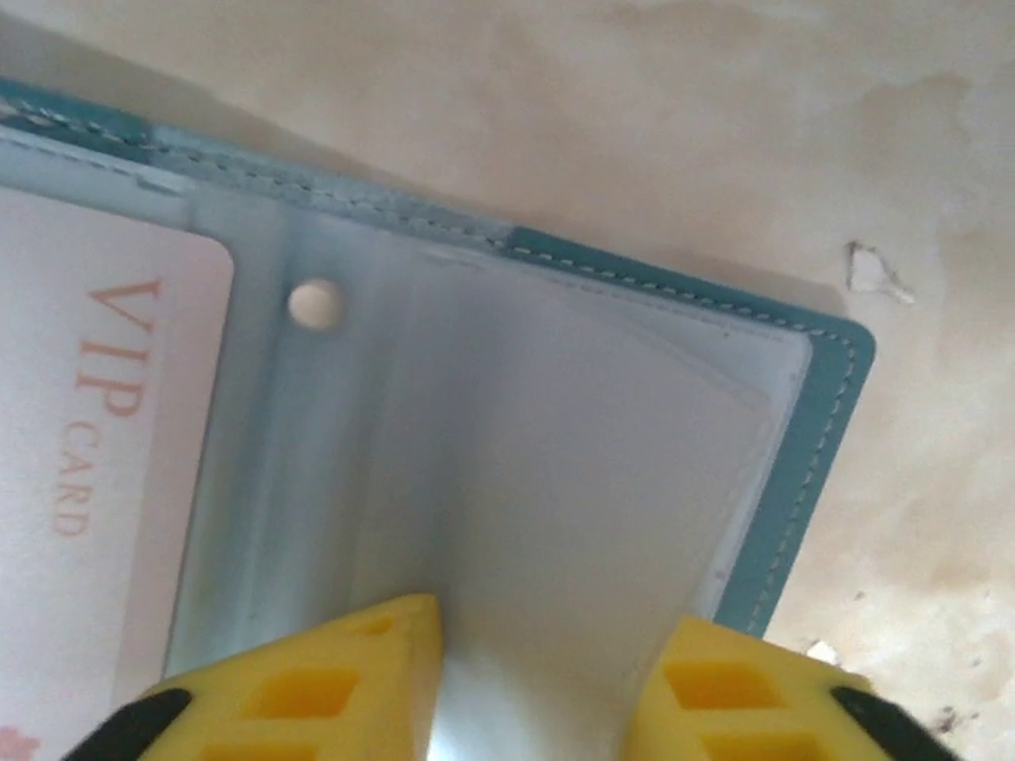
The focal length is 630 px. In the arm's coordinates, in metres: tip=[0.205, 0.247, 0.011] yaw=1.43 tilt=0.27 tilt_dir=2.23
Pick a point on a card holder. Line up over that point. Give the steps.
Card holder: at (822, 444)
Going straight down, the gripper lands at: (511, 622)
Gap right in the image: about 0.051 m
Gap up in the image: about 0.023 m
Image right, in the arm's axes = (cos(yaw), sin(yaw)) = (cos(1.43), sin(1.43)) = (0.140, 0.990)
Image up, in the arm's axes = (-sin(yaw), cos(yaw)) = (-0.990, 0.140)
Move = gap right * image right + gap up * image up = 0.051 * (0.140, 0.990) + 0.023 * (-0.990, 0.140) = (-0.016, 0.054) m
New position = tip + move = (0.205, 0.247) + (-0.016, 0.054) = (0.189, 0.301) m
Length of the move = sqrt((-0.016)^2 + 0.054^2) = 0.056 m
Lined up before the move (within 0.02 m)? 0.056 >= 0.02, so no
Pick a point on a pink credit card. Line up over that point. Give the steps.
Pink credit card: at (95, 476)
Going straight down, the gripper lands at: (511, 622)
Gap right in the image: about -0.053 m
Gap up in the image: about 0.028 m
Image right, in the arm's axes = (cos(yaw), sin(yaw)) = (cos(1.43), sin(1.43)) = (0.140, 0.990)
Image up, in the arm's axes = (-sin(yaw), cos(yaw)) = (-0.990, 0.140)
Move = gap right * image right + gap up * image up = -0.053 * (0.140, 0.990) + 0.028 * (-0.990, 0.140) = (-0.035, -0.049) m
New position = tip + move = (0.205, 0.247) + (-0.035, -0.049) = (0.170, 0.198) m
Length of the move = sqrt((-0.035)^2 + (-0.049)^2) = 0.060 m
Lined up before the move (within 0.02 m)? 0.060 >= 0.02, so no
